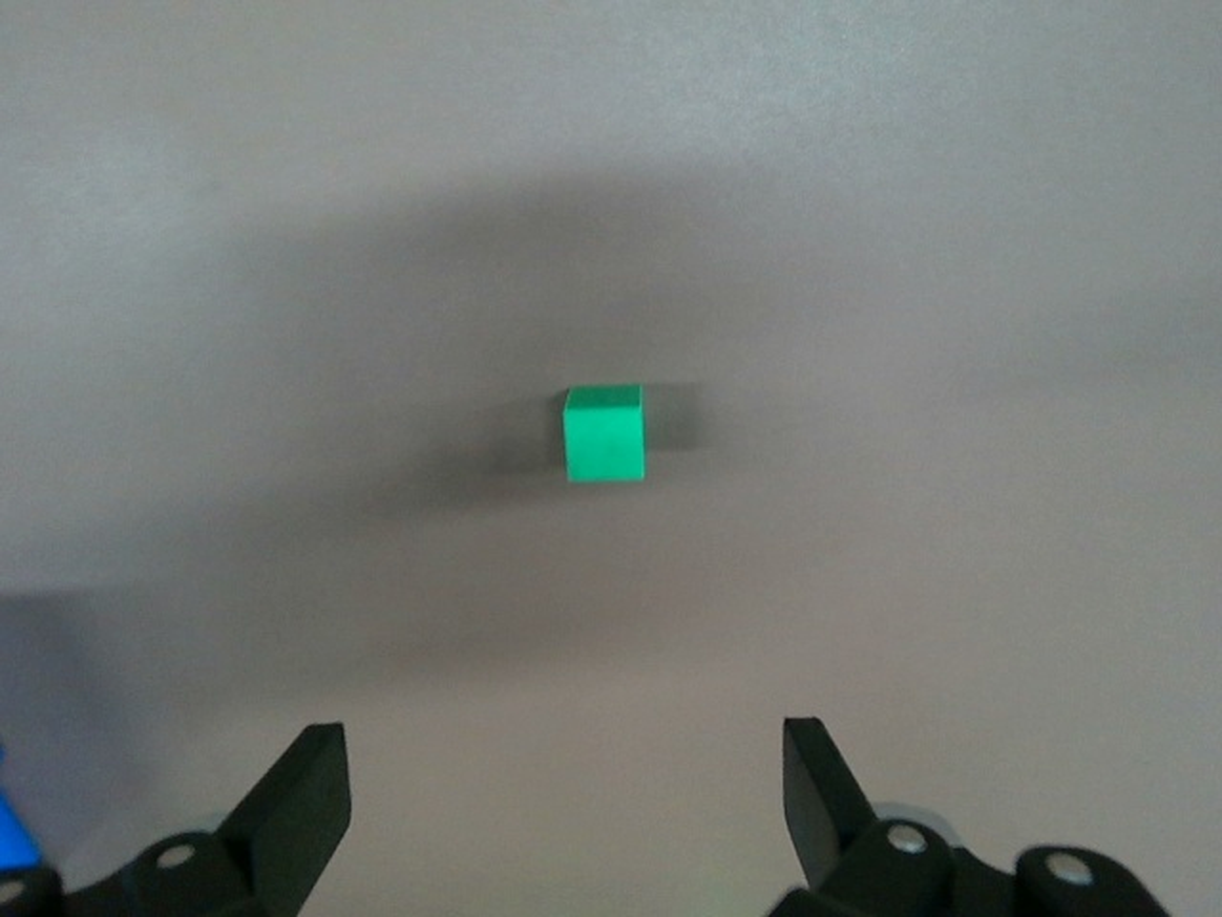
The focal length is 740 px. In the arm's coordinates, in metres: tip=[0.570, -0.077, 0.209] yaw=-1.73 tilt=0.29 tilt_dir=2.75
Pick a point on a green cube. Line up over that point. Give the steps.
Green cube: at (604, 415)
Where the gripper would land: (615, 429)
Gap right in the picture ~ -0.005 m
Gap up in the picture ~ 0.006 m
Picture right, in the arm's axes = (cos(yaw), sin(yaw)) = (cos(-1.73), sin(-1.73)) = (-0.159, -0.987)
Picture up, in the arm's axes = (-sin(yaw), cos(yaw)) = (0.987, -0.159)
Move = gap right * picture right + gap up * picture up = -0.005 * (-0.159, -0.987) + 0.006 * (0.987, -0.159) = (0.007, 0.004) m
Target = tip + move = (0.570, -0.077) + (0.007, 0.004) = (0.577, -0.073) m
Length of the move = sqrt(0.007**2 + 0.004**2) = 0.008 m
Lined up before the move (within 0.02 m)? 0.008 < 0.02, so yes
